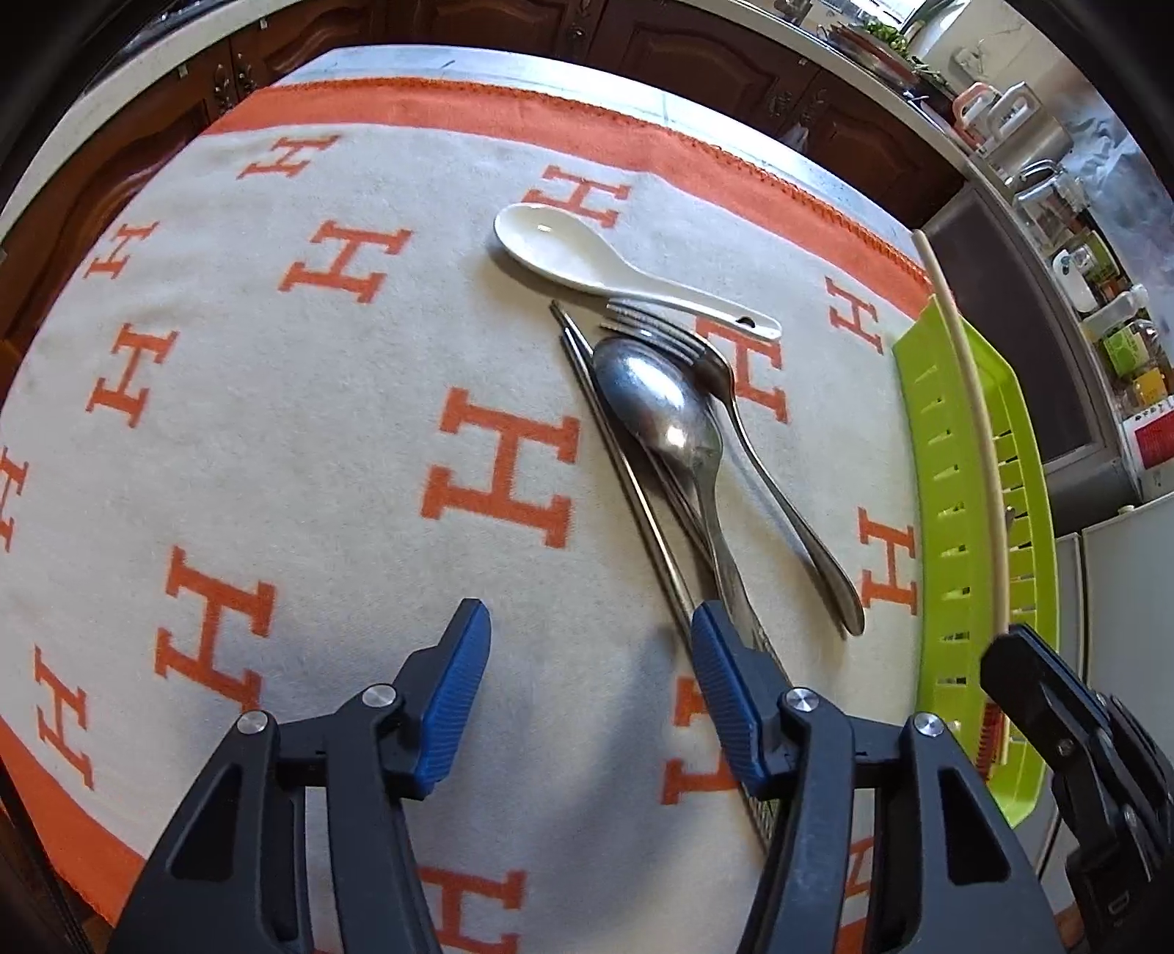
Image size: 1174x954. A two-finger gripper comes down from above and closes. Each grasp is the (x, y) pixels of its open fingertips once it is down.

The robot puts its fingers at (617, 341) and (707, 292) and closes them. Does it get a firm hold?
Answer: Yes

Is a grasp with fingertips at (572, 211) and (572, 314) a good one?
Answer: Yes

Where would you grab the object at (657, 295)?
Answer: [[504, 312], [619, 228]]

